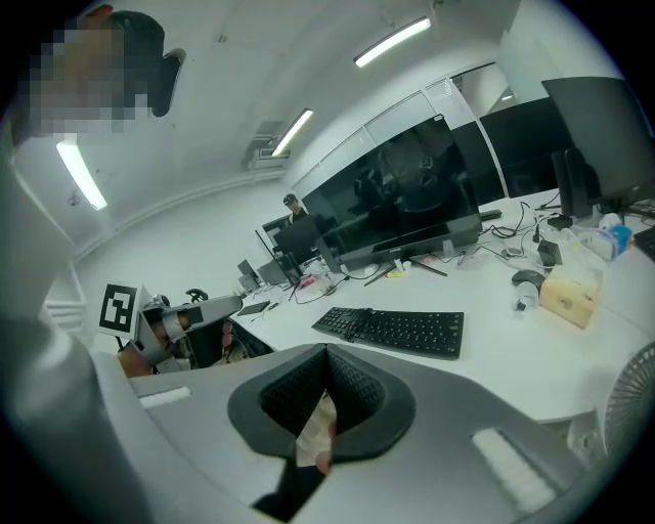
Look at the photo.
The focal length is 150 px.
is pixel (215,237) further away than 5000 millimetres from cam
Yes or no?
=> no
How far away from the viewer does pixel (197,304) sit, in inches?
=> 6.1 inches
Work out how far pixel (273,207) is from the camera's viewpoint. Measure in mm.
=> 3741 millimetres
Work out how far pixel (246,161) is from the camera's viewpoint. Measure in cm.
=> 310.2 centimetres
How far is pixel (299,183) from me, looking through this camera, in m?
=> 3.693 metres
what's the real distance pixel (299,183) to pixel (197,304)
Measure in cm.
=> 419.3 centimetres
